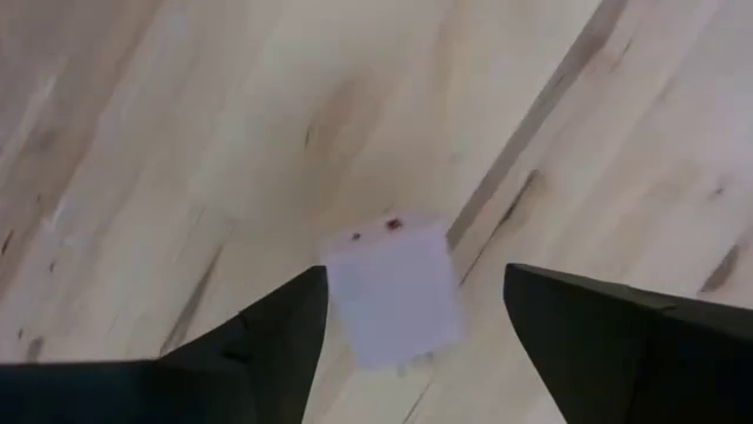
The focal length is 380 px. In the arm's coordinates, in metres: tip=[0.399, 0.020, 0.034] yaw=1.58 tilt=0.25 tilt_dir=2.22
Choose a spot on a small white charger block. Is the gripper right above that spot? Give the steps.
Small white charger block: at (388, 289)
Spot straight below the gripper: (406, 267)
Offset right in the picture ≈ -0.005 m
Offset up in the picture ≈ -0.007 m
Picture right, in the arm's axes = (cos(yaw), sin(yaw)) = (cos(1.58), sin(1.58)) = (-0.009, 1.000)
Picture up, in the arm's axes = (-sin(yaw), cos(yaw)) = (-1.000, -0.009)
Move = offset right × picture right + offset up × picture up = -0.005 × (-0.009, 1.000) + (-0.007) × (-1.000, -0.009) = (0.007, -0.005) m
New position = tip + move = (0.399, 0.020) + (0.007, -0.005) = (0.406, 0.015) m
Distance to move = √(0.007² + (-0.005)²) = 0.009 m
Lined up (within 0.02 m)? 0.009 < 0.02, so yes
